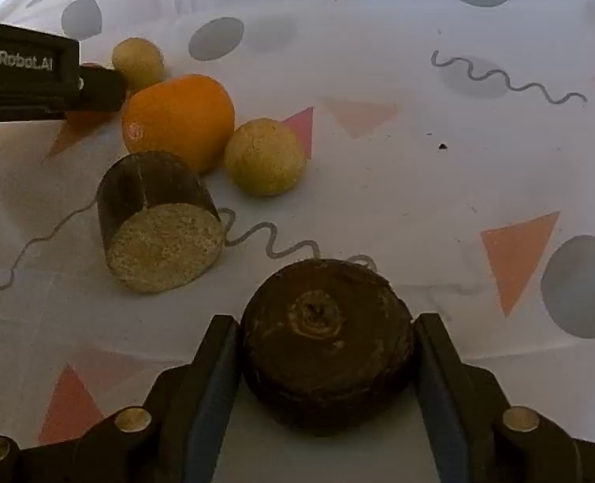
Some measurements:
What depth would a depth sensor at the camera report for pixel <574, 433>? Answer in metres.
0.097
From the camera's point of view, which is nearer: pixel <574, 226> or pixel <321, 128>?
pixel <574, 226>
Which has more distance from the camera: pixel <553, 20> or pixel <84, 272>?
pixel <553, 20>
